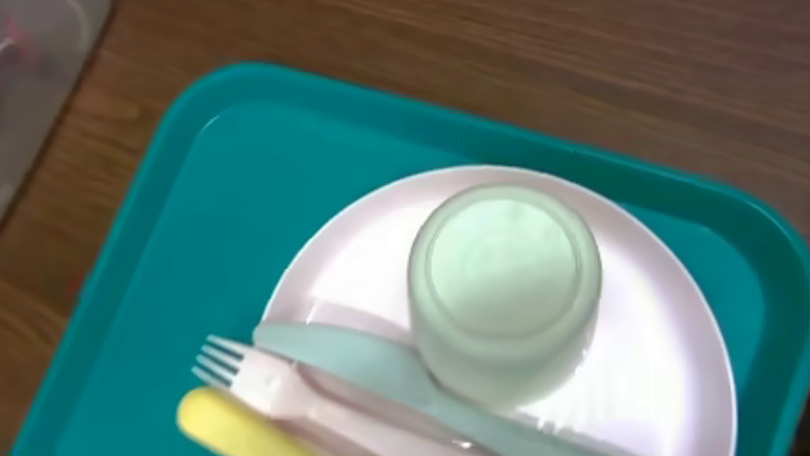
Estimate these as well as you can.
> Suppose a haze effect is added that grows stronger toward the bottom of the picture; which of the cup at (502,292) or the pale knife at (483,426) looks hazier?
the pale knife
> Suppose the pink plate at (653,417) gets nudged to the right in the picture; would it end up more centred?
no
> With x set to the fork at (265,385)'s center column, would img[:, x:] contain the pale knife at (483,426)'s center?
yes
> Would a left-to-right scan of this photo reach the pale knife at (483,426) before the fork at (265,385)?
no
